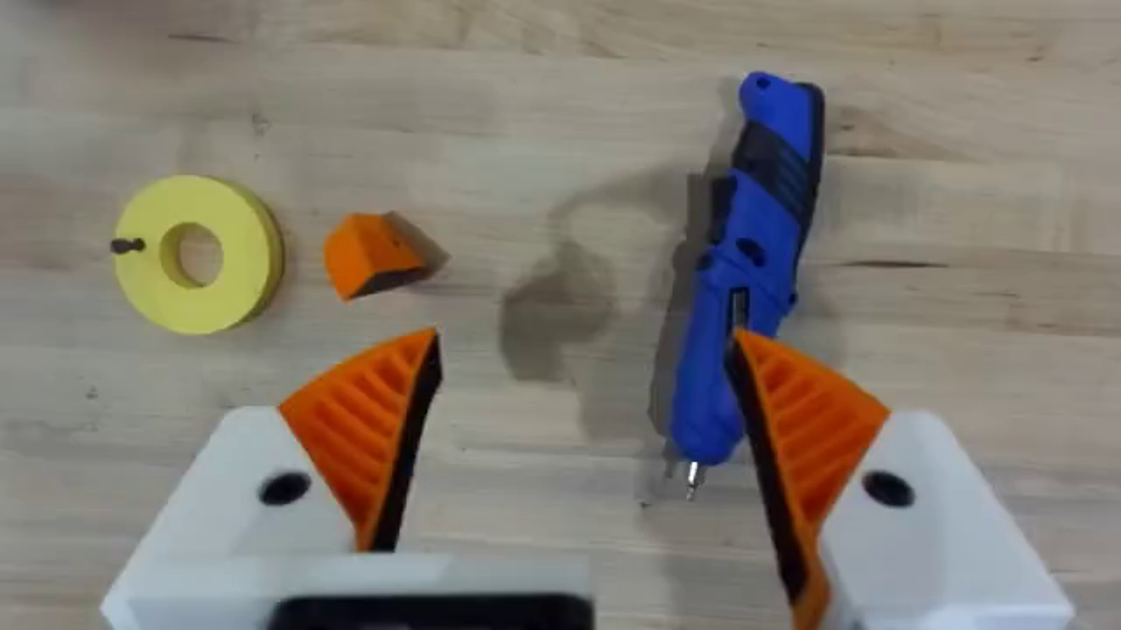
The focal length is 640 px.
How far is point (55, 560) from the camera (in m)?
0.398
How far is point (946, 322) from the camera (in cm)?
36.4
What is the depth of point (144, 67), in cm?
35.9
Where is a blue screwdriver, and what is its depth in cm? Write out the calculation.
Location: (764, 198)
Edges: (694, 278), (793, 299)
Apparent span = sqrt((793 - 694)**2 + (299 - 278)**2) = 101 px
Real span ~ 5.1 cm
Distance from the camera = focal length * real span / apparent span = 640 * 5.1 / 101 = 32.3 cm
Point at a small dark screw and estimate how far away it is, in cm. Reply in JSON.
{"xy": [123, 245], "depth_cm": 34.6}
